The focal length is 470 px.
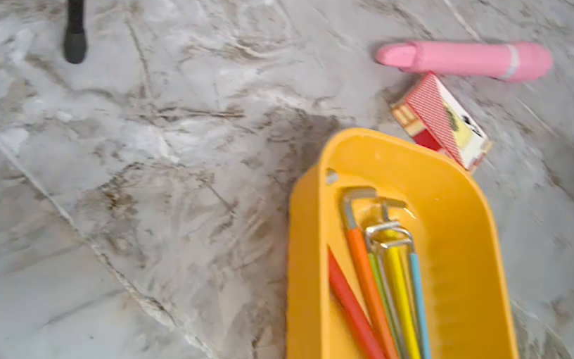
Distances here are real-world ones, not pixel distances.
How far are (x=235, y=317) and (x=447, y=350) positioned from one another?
0.179m

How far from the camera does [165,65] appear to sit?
370 millimetres

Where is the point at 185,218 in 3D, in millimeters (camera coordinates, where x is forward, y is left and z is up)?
(341, 77, -27)

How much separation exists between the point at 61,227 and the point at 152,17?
0.185 m

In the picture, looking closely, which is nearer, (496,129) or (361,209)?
(361,209)

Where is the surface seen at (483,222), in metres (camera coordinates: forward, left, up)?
(0.423, -0.153, -0.031)

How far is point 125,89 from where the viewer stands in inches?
13.58

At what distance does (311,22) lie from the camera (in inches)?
18.68

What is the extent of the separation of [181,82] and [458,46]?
0.312 metres

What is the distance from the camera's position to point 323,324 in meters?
0.298

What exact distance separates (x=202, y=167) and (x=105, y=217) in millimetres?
85

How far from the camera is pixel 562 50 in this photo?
702 millimetres

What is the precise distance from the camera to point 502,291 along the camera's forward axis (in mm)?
402

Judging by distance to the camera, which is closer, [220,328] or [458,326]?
[220,328]

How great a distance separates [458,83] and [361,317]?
0.303 metres

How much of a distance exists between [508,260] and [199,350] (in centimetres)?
32.9

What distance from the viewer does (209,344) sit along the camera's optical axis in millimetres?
324

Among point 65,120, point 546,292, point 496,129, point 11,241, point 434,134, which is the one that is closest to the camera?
point 11,241

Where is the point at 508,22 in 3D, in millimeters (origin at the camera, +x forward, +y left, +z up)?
(660, -275, 192)

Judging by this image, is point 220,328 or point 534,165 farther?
point 534,165

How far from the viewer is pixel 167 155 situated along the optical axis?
1.141ft

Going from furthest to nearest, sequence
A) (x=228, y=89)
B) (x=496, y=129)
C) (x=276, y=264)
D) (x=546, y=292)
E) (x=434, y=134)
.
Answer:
(x=496, y=129)
(x=546, y=292)
(x=434, y=134)
(x=228, y=89)
(x=276, y=264)

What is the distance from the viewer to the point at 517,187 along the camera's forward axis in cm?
55.1
